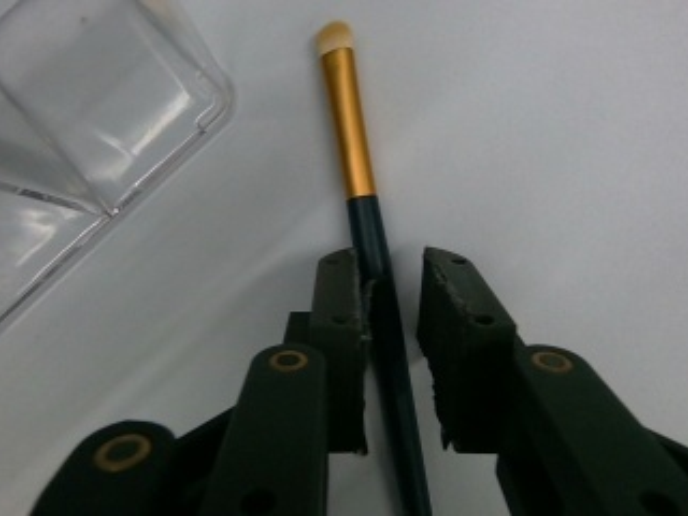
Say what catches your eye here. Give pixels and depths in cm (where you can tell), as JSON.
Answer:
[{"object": "small brush", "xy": [366, 194], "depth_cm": 10.6}, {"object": "clear acrylic organizer", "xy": [22, 151]}]

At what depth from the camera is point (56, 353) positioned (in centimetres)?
11.0

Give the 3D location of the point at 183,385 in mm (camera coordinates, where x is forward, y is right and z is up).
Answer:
(109, -37, -30)

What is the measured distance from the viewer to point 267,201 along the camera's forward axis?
111 mm

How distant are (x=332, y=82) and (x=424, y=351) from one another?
0.210ft

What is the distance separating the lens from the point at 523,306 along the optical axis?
10.8 cm

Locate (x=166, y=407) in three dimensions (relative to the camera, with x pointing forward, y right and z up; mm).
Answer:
(109, -41, -35)

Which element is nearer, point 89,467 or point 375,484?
point 89,467

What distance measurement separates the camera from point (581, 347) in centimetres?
10.7

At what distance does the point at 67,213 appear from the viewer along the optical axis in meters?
0.111

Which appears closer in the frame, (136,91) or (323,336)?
(323,336)

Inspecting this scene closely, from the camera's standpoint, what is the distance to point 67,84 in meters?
0.113

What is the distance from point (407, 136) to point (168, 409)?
0.280 ft

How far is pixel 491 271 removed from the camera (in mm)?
109

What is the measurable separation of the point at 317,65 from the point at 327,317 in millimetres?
70

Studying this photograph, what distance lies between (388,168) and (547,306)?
0.161ft

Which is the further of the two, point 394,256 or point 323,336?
point 394,256

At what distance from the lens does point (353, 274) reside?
8.3 cm
